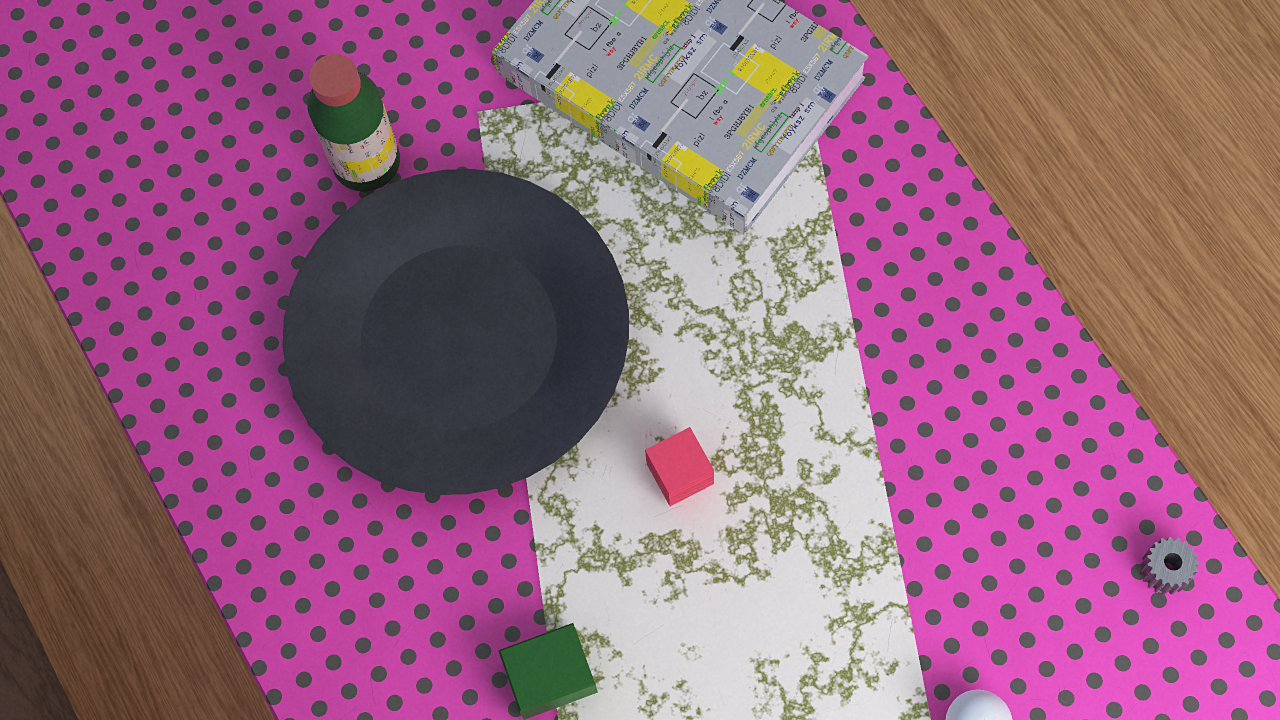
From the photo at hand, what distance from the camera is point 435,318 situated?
130.5cm

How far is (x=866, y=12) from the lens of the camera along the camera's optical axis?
2.162 m

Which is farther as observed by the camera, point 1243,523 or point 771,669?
point 1243,523

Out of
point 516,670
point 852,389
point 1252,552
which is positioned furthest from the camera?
point 1252,552

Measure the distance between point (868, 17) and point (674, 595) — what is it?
42.50 inches

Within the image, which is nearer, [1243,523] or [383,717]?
[383,717]

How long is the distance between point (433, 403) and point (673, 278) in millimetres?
179

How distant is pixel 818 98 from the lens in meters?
1.318

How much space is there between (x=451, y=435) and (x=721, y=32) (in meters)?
0.328

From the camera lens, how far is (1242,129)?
210.0 cm

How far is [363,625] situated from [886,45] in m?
1.127

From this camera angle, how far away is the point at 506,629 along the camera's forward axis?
124.0 centimetres

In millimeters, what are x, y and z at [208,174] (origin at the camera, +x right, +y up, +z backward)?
(-294, 127, -1351)

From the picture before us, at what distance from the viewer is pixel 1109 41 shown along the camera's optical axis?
214.0 centimetres

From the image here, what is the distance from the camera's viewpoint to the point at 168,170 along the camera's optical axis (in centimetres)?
135.3

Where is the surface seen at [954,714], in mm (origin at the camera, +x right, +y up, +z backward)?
(188, -211, -1181)

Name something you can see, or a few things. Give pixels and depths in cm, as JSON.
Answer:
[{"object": "gear", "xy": [1176, 559], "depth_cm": 122.6}, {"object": "bottle", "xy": [352, 124], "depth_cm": 125.7}]

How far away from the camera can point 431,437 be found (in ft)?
4.182
